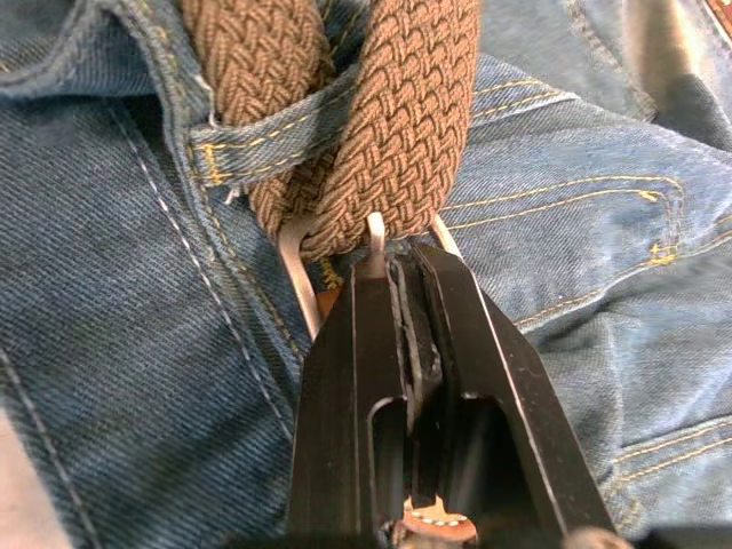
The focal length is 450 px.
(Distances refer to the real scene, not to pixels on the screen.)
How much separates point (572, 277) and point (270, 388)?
0.097 meters

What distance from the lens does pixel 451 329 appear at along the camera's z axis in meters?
0.067

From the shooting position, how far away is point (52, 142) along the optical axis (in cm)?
9.4

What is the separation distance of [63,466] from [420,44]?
0.102 m

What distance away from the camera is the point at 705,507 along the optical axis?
0.478 ft

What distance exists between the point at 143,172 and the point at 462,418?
85 mm

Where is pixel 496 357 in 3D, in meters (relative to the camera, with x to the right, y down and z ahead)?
(0.019, 0.012, 0.064)

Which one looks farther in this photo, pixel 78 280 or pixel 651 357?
pixel 651 357

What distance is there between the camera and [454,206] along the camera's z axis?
4.90 inches

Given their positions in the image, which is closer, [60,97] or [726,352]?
[60,97]

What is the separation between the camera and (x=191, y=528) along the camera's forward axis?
82mm

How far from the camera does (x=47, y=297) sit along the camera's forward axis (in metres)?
0.085

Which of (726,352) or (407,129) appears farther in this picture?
(726,352)

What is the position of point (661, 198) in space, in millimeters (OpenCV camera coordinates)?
(111, -27, 166)

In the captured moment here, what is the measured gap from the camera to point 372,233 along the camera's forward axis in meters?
0.094

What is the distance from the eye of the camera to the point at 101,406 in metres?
0.083

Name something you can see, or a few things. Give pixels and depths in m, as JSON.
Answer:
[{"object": "silver buckle", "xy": [300, 275], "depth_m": 0.097}]
